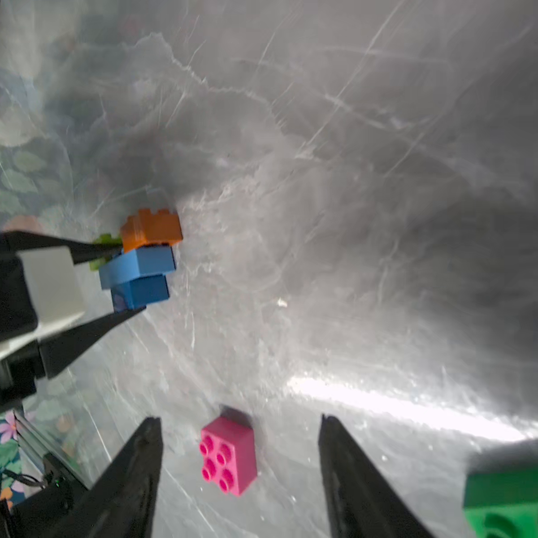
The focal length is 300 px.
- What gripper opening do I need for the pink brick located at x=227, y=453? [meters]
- 0.035 m.
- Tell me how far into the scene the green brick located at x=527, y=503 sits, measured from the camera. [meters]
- 0.099 m.
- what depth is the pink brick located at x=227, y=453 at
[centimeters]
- 18.7 cm.
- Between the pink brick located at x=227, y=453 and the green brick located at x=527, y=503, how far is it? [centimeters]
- 13.8 cm.
